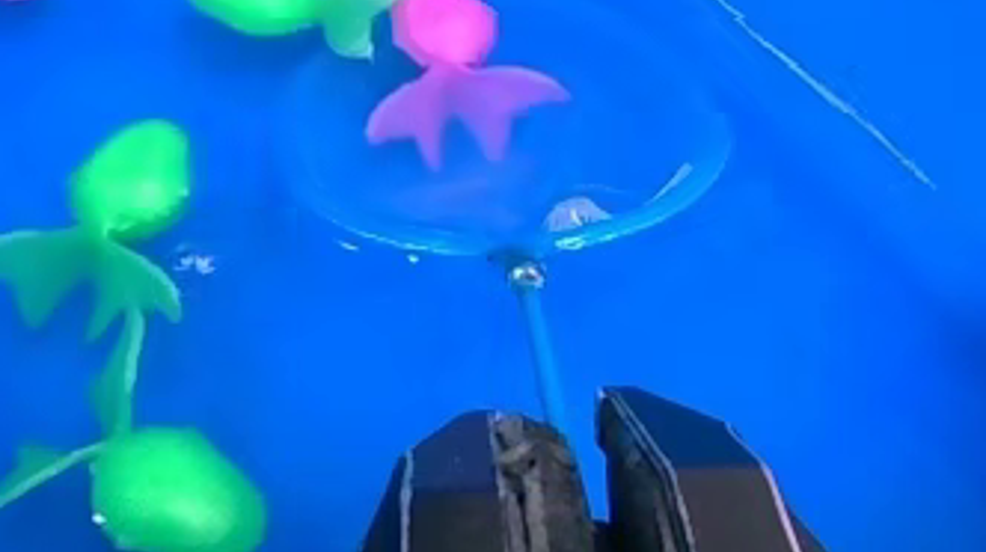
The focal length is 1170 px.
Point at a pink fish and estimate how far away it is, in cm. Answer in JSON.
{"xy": [449, 51], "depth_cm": 20.0}
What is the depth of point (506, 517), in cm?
7.3
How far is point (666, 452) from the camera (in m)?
0.077
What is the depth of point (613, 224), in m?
0.191
